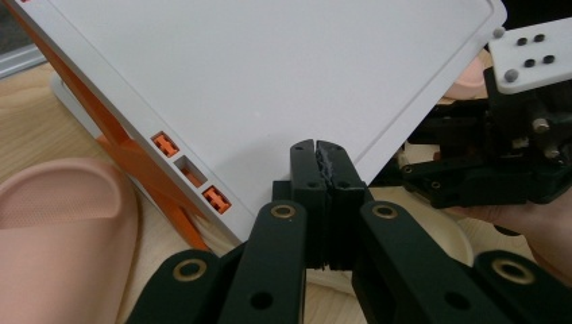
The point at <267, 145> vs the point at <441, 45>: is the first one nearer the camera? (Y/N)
Y
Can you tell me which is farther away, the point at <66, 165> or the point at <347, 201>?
the point at <66, 165>
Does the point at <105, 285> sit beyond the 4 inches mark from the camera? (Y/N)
Y
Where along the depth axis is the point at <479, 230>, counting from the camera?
13.1 inches
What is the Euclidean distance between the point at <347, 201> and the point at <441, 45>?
5.5 inches
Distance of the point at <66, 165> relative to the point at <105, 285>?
3.7 inches
